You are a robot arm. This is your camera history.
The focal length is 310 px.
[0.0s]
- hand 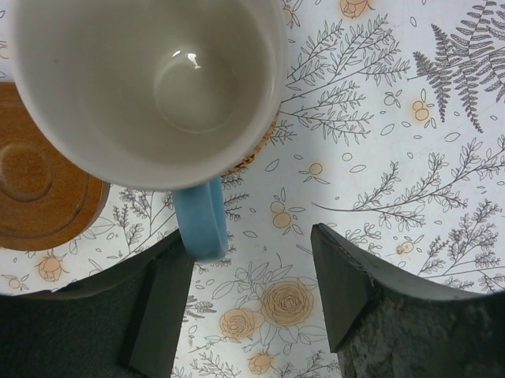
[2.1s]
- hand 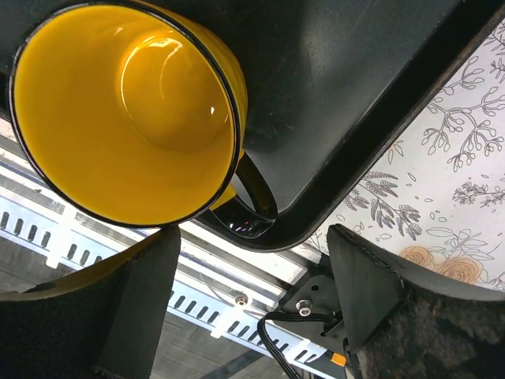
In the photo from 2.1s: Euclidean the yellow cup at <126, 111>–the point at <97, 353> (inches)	5.4
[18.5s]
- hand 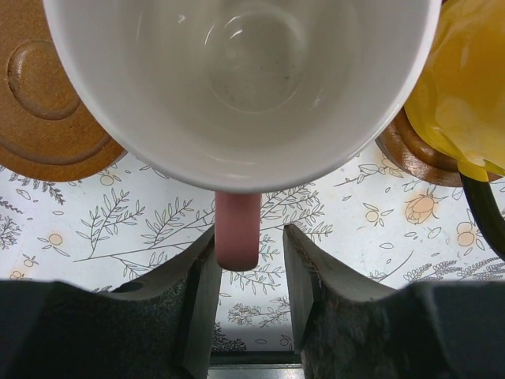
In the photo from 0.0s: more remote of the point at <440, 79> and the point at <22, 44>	point at <440, 79>
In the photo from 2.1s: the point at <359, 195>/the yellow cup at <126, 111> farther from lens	point at <359, 195>
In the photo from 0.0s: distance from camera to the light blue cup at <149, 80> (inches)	6.6
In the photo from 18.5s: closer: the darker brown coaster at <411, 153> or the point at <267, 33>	point at <267, 33>
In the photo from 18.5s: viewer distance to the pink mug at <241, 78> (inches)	5.9
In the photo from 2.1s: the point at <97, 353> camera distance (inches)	2.9
